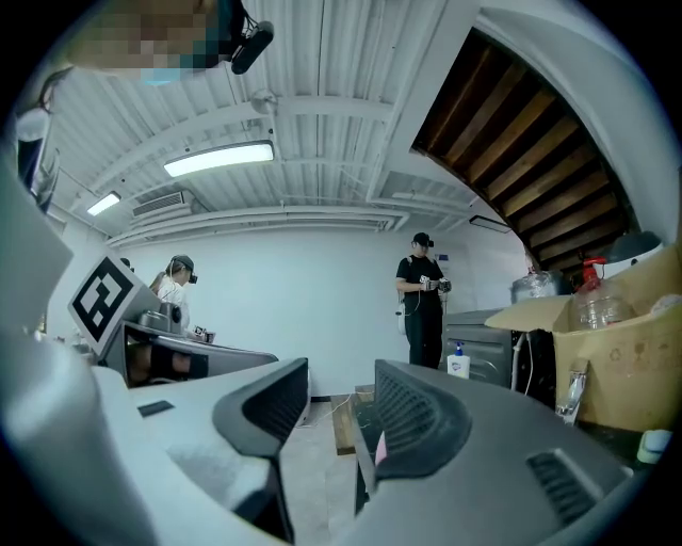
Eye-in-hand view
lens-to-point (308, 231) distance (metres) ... 2.3
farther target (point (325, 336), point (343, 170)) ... point (325, 336)
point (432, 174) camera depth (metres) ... 1.5
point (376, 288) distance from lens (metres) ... 2.3
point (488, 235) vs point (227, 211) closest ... point (227, 211)
